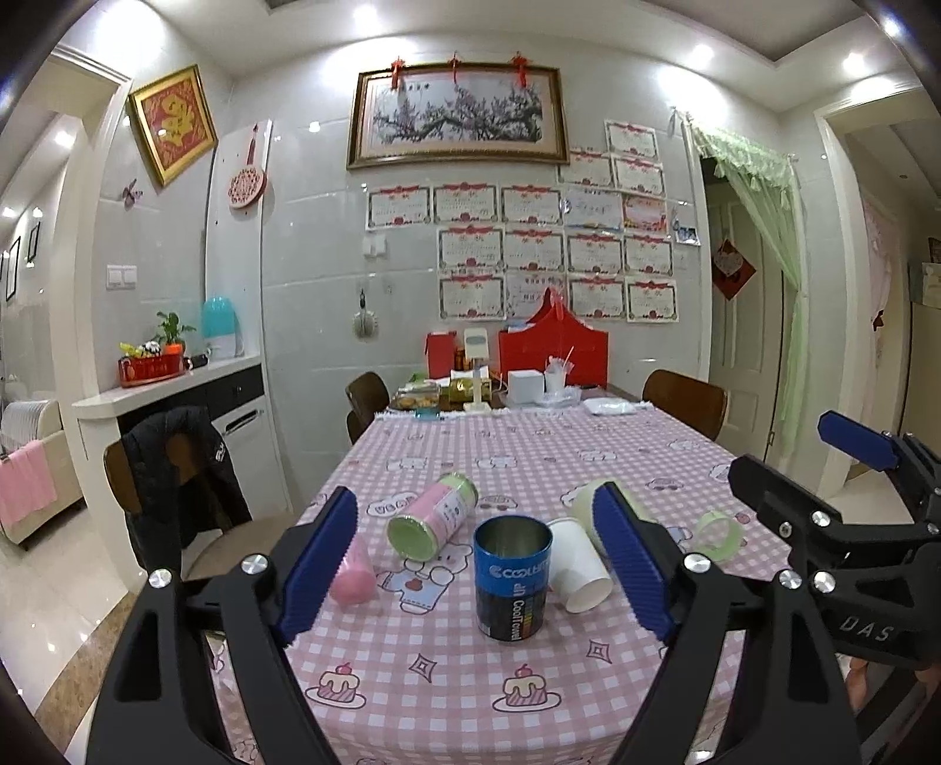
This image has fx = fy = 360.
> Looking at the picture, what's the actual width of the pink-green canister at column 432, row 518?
A grasp on the pink-green canister at column 432, row 518 requires a jaw opening of about 6.3 centimeters.
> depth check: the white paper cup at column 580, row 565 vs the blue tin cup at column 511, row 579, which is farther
Comparing the white paper cup at column 580, row 565 with the blue tin cup at column 511, row 579, the object at greater depth is the white paper cup.
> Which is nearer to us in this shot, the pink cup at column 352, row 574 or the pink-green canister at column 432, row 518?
The nearer to the camera, of the pink cup at column 352, row 574 and the pink-green canister at column 432, row 518, is the pink cup.
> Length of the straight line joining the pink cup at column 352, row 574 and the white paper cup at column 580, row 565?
As the crow flies, the pink cup at column 352, row 574 to the white paper cup at column 580, row 565 is 22.2 centimeters.
